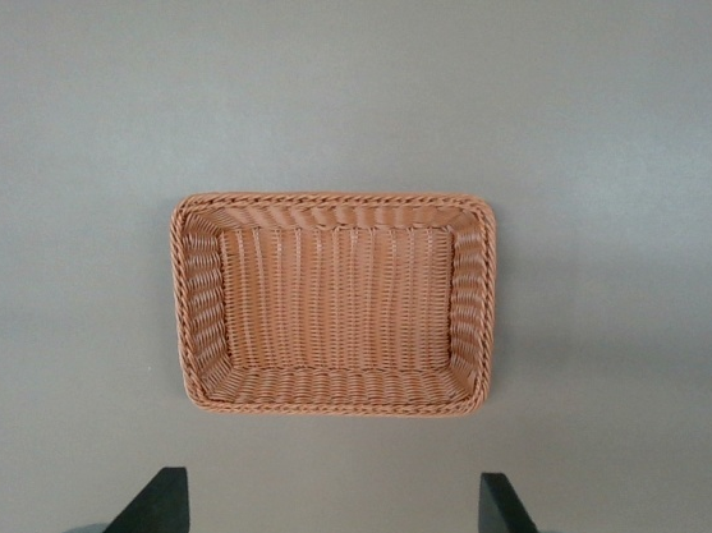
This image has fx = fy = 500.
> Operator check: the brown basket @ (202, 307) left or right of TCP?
Left
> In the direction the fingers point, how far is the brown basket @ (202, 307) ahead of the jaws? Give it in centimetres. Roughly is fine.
41cm
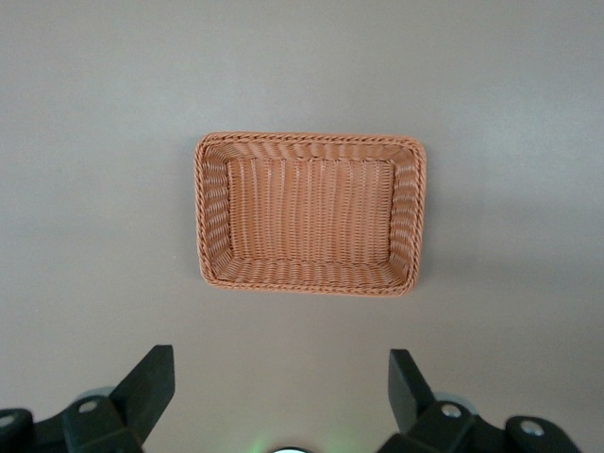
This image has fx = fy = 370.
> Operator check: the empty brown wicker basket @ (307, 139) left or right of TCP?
Right
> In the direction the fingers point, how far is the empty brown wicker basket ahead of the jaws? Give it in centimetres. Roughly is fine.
39cm
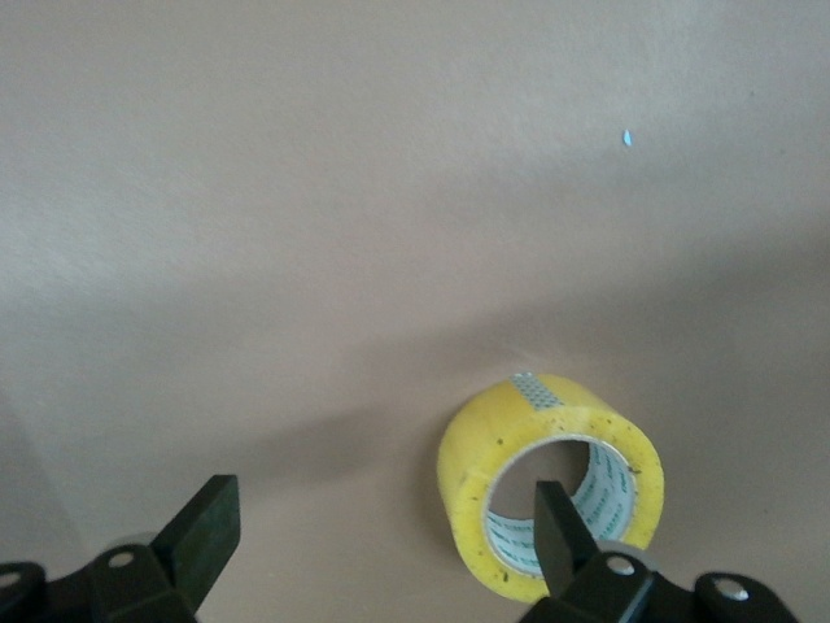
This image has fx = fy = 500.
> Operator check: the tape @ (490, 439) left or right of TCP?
Right
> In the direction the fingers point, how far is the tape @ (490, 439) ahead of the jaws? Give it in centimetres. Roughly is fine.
7cm
